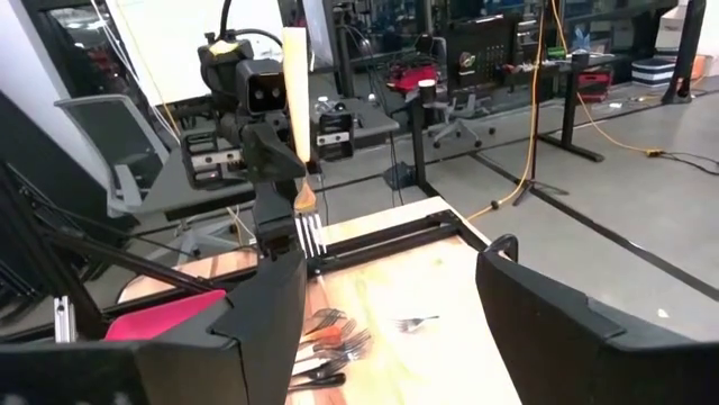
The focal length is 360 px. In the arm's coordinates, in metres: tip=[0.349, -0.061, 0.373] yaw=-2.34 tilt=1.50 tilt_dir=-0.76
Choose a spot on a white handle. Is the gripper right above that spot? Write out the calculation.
White handle: pixel (293, 34)
Spot straight below the gripper: below the picture
Gap right in the picture: about -0.062 m
Gap up in the picture: about 0.245 m
Picture right, in the arm's axes = (cos(yaw), sin(yaw)) = (cos(-2.34), sin(-2.34)) = (-0.696, -0.718)
Picture up, in the arm's axes = (-sin(yaw), cos(yaw)) = (0.718, -0.696)
Move = gap right * picture right + gap up * picture up = -0.062 * (-0.696, -0.718) + 0.245 * (0.718, -0.696) = (0.219, -0.126) m
Target = tip + move = (0.349, -0.061) + (0.219, -0.126) = (0.568, -0.187) m
Length of the move = sqrt(0.219^2 + (-0.126)^2) = 0.253 m
Lined up (within 0.02 m)? 0.253 >= 0.02, so no
